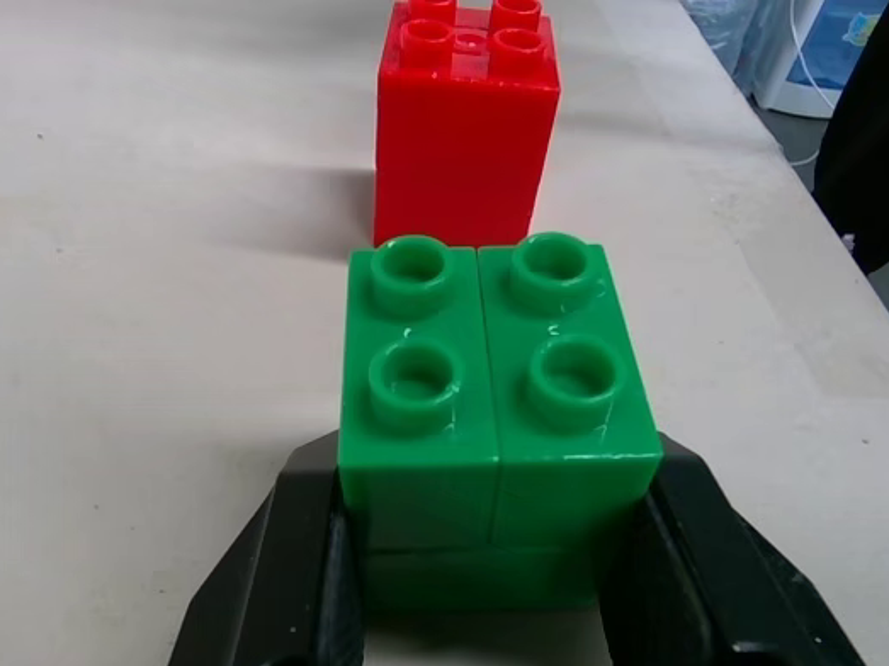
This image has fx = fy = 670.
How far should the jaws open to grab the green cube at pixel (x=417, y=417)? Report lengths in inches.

0.6 inches

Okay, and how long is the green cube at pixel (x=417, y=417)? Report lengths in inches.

1.5 inches

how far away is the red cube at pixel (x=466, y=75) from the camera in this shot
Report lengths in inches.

4.4 inches

